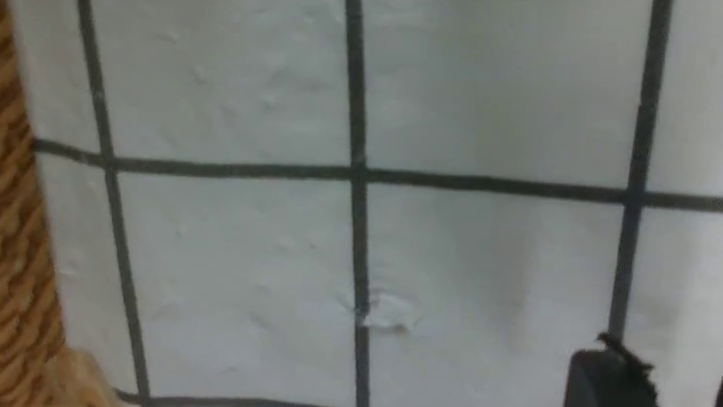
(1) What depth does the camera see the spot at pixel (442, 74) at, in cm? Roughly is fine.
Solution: 12cm
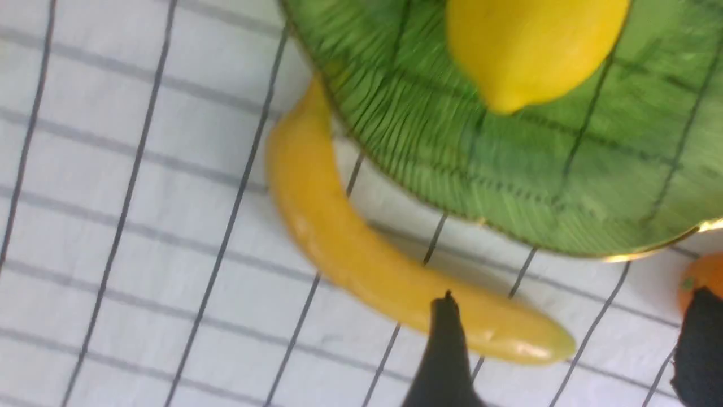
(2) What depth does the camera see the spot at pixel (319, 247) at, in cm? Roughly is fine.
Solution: 22cm
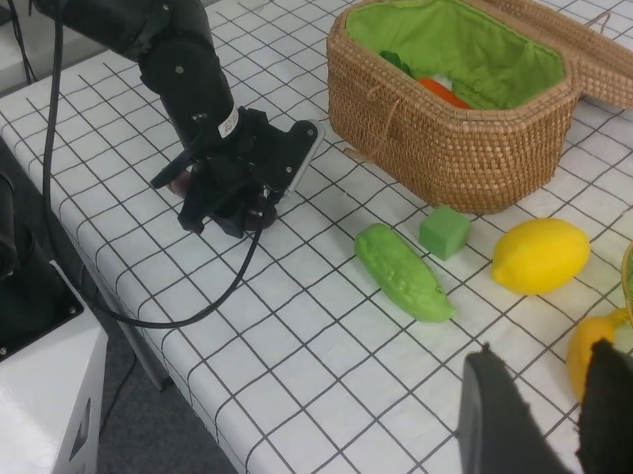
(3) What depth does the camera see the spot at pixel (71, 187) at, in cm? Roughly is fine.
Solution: 75cm
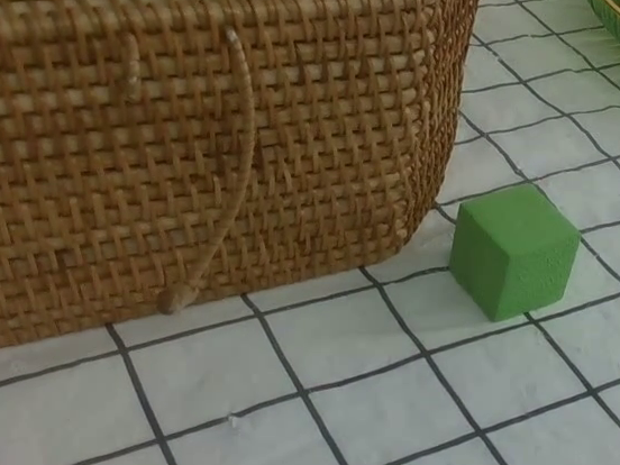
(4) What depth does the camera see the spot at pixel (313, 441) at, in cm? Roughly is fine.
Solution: 33cm
